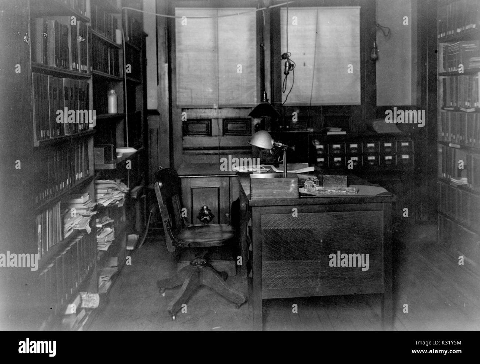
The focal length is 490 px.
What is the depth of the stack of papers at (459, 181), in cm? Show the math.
Endpoints: (450, 181), (467, 181)
True span ≈ 14.5 cm
Apparent span = 467 − 450 = 17 px
Distance = focal length × true span / apparent span = 490 × 14.5 / 17 = 417.9 cm
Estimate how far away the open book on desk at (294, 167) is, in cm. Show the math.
Endpoints: (271, 169), (314, 168)
True span ≈ 32.5 cm
Apparent span = √((314 − 271)² + (169 − 168)²) = 43 px
Distance = focal length × true span / apparent span = 490 × 32.5 / 43 = 370.3 cm
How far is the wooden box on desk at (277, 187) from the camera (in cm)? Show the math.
Endpoints: (250, 186), (298, 185)
True span ≈ 25.9 cm
Apparent span = √((298 − 250)² + (186 − 185)²) = 48 px
Distance = focal length × true span / apparent span = 490 × 25.9 / 48 = 264.4 cm
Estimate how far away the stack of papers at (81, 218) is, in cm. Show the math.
Endpoints: (87, 193), (87, 233)
True span ≈ 24.1 cm
Apparent span = 233 − 193 = 40 px
Distance = focal length × true span / apparent span = 490 × 24.1 / 40 = 295.2 cm
